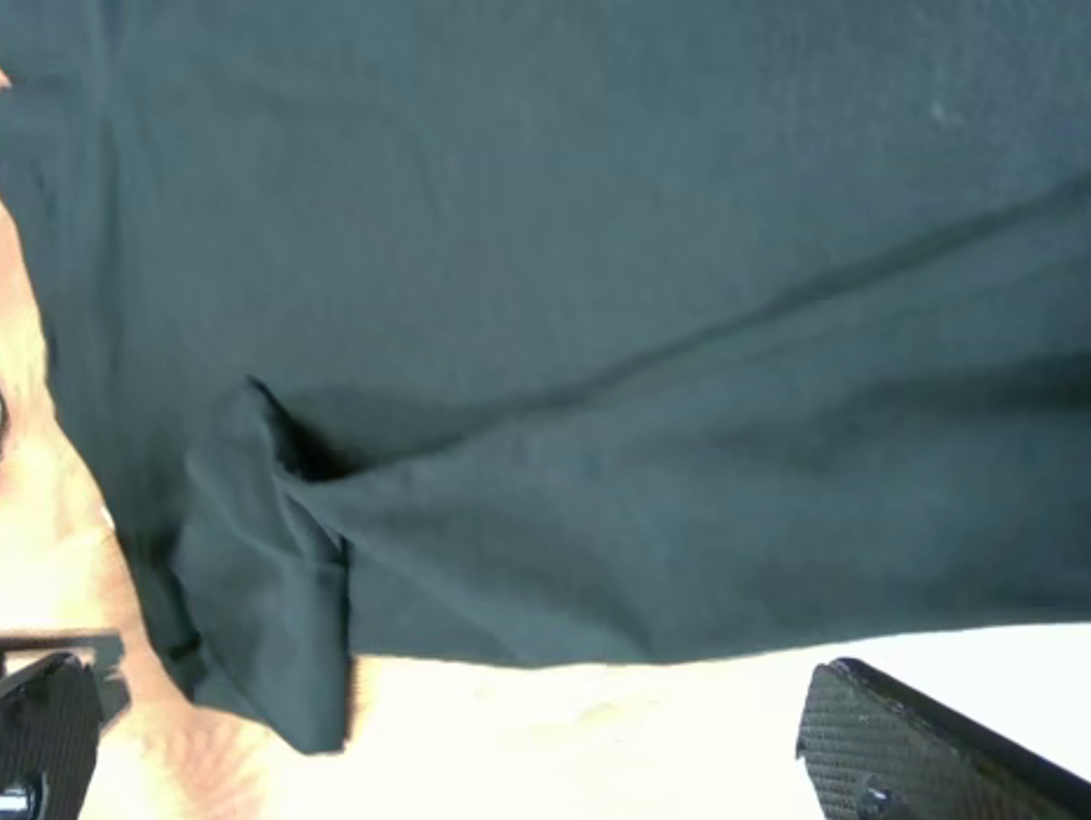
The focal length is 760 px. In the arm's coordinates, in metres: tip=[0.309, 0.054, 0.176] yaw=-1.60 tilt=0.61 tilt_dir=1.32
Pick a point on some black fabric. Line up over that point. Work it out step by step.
Black fabric: at (698, 284)
Going straight down, the gripper lands at: (779, 385)
Gap right in the image ≈ -0.029 m
Gap up in the image ≈ 0.030 m
Image right, in the arm's axes = (cos(yaw), sin(yaw)) = (cos(-1.60), sin(-1.60)) = (-0.029, -1.000)
Image up, in the arm's axes = (-sin(yaw), cos(yaw)) = (1.000, -0.029)
Move = gap right × image right + gap up × image up = -0.029 × (-0.029, -1.000) + 0.030 × (1.000, -0.029) = (0.031, 0.028) m
Goal = tip + move = (0.309, 0.054) + (0.031, 0.028) = (0.340, 0.082) m
Length of the move = √(0.031² + 0.028²) = 0.042 m
Lined up to begin with (within 0.02 m)? 0.042 ≥ 0.02, so no
